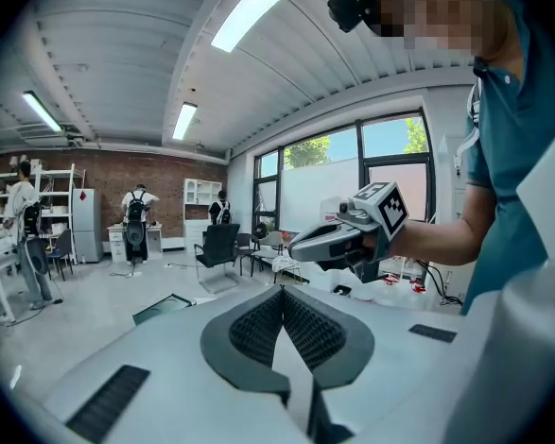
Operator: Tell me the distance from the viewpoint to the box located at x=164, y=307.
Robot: 0.67 m
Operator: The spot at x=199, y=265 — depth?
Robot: 3.28 m
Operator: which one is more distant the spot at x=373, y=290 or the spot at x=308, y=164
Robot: the spot at x=308, y=164
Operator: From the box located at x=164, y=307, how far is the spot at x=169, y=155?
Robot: 4.73 m
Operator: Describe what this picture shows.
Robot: A wide-angle view over a gripper shows a person in a teal shirt holding a handheld device with a black-and-white marker, in a bright room with a brick wall, large windows, chairs and other people wearing backpacks.
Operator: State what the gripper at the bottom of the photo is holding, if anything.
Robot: Nothing
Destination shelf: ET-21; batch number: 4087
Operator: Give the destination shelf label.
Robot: The destination shelf is ET-21.
